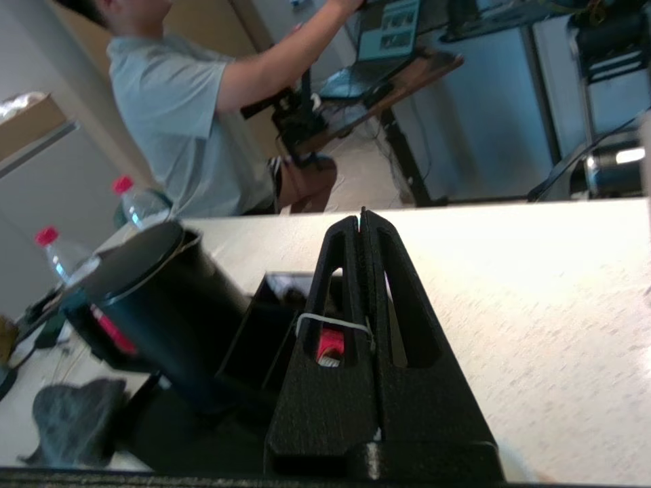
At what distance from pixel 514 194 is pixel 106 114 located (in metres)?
2.142

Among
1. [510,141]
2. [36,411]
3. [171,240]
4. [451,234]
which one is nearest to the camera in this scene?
[171,240]

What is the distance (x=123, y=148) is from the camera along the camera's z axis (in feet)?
7.602

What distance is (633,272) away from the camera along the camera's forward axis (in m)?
0.371

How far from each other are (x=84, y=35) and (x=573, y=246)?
248.2cm

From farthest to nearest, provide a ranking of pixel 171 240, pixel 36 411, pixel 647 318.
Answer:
pixel 36 411 → pixel 171 240 → pixel 647 318

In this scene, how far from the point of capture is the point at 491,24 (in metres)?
1.166

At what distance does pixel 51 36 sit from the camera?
88.19 inches

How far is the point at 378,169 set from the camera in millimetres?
2440

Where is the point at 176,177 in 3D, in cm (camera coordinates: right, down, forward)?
(-42.2, -18.7, 123.9)

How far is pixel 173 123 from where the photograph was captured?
1.076 m

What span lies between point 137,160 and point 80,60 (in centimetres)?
62.8

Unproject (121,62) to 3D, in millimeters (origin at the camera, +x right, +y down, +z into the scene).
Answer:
(-487, -434, 1037)

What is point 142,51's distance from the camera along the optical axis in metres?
1.030

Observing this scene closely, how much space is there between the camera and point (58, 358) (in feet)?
2.609

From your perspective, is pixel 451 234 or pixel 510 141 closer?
pixel 451 234

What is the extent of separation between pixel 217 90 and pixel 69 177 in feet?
4.511

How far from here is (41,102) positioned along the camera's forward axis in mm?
1985

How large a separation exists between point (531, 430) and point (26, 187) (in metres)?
2.183

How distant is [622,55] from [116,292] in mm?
1189

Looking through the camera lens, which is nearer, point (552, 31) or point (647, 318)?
point (647, 318)

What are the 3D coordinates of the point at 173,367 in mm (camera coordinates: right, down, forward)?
(-158, 128, 451)

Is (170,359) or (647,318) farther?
(170,359)
